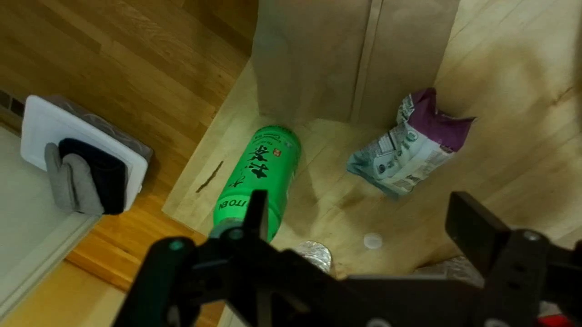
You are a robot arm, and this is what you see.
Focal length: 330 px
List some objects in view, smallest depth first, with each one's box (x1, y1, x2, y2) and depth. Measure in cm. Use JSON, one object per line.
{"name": "purple and white snack bag", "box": [347, 88, 475, 198], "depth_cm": 33.3}
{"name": "green tea bottle", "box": [211, 125, 301, 242], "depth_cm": 35.2}
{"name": "brown paper bag", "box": [251, 0, 459, 127], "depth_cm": 35.7}
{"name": "white round cap", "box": [364, 233, 382, 249], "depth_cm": 49.6}
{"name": "black cloth", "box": [59, 139, 127, 214], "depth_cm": 155.4}
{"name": "gray glove", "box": [45, 143, 104, 215], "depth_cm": 157.9}

